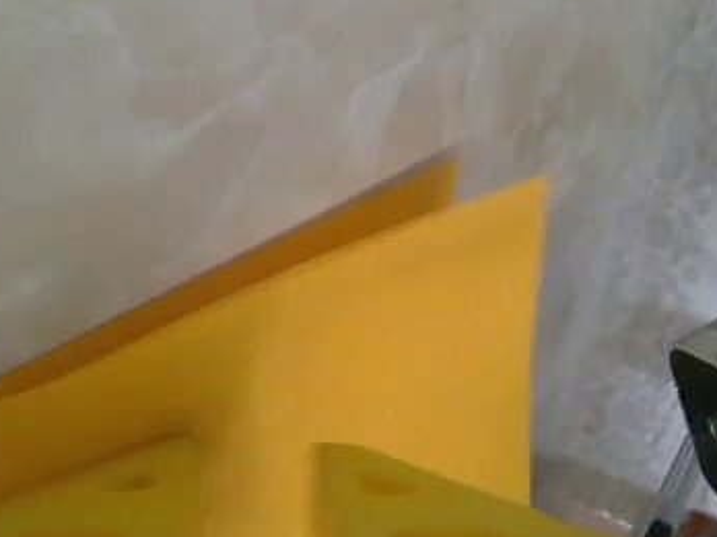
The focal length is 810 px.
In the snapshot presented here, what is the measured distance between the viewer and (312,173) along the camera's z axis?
10.9cm

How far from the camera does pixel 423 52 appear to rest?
12.7 cm

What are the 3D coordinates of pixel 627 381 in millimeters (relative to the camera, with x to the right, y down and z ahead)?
(104, 44, 341)

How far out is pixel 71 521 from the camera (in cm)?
7.2

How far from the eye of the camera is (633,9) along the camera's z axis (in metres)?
0.217

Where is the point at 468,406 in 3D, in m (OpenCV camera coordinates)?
(0.020, 0.026, 0.159)

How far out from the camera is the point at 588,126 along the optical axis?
209 millimetres

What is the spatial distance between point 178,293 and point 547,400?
6.71 inches

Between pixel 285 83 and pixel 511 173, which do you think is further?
pixel 511 173

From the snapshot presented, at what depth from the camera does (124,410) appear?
0.086 metres

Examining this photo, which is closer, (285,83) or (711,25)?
(285,83)

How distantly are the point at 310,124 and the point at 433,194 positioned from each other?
0.140ft

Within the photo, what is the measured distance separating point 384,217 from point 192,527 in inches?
2.49

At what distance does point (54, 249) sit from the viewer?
75 millimetres

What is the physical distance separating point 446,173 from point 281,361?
0.055 m

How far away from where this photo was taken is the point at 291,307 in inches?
4.16

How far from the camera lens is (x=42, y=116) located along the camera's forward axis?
6.9 cm

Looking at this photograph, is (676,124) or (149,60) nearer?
(149,60)

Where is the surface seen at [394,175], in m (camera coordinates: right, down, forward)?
(0.005, -0.015, 0.129)

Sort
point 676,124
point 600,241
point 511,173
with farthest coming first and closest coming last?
point 676,124
point 600,241
point 511,173

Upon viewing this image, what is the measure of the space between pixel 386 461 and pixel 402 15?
0.065 meters

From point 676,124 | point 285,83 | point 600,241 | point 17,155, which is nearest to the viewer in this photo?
point 17,155

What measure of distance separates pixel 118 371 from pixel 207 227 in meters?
0.020
